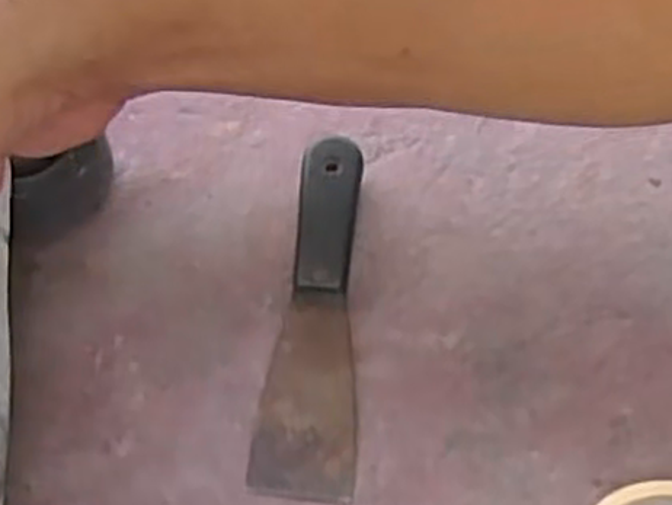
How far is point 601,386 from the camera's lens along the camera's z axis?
0.526 meters

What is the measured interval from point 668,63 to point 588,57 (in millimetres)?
21

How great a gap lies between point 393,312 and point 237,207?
0.371 feet

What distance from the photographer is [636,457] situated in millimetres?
508

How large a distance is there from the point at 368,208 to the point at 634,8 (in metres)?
0.326

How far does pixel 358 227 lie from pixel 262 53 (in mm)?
301

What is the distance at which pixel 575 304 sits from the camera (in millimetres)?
553

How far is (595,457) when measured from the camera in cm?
50.7

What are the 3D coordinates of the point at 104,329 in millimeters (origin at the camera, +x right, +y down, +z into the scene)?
(-121, 40, 543)

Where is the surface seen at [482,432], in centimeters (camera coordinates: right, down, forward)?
(6.9, 8.6, 51.5)

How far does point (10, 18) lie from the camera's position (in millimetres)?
260

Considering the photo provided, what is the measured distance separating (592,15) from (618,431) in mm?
296

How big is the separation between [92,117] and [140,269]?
0.905ft

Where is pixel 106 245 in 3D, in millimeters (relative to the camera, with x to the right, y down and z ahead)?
(-127, -4, 577)

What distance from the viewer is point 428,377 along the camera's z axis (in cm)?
53.0

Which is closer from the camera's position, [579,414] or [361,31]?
[361,31]

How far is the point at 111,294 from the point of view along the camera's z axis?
0.556m

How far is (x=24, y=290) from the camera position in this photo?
56.2cm

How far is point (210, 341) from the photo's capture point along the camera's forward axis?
1.768 ft
